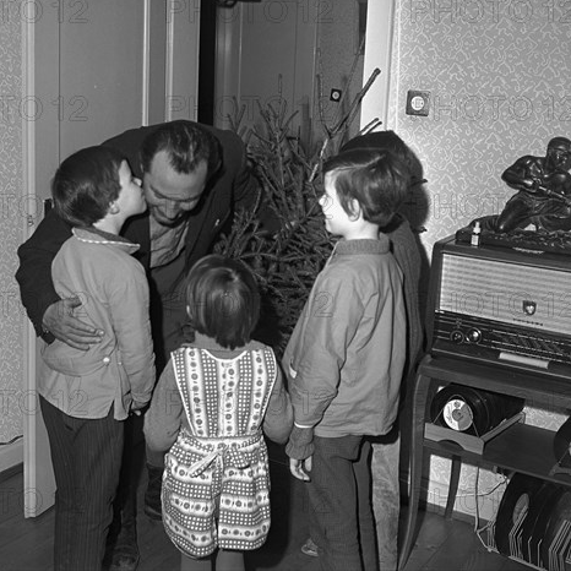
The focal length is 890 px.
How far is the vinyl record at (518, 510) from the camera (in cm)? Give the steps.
Endpoints: (534, 477), (498, 552)
Physical size ≈ 26.6 cm
Size in the image = √((534 - 498)² + (552 - 477)²) = 83 px
Distance from the camera = focal length · physical size / size in the image = 890 · 26.6 / 83 = 285.2 cm
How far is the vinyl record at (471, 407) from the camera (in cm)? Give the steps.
Endpoints: (435, 394), (519, 413)
Physical size ≈ 27.0 cm
Size in the image = √((519 - 435)² + (413 - 394)²) = 86 px
Distance from the camera = focal length · physical size / size in the image = 890 · 27.0 / 86 = 279.4 cm
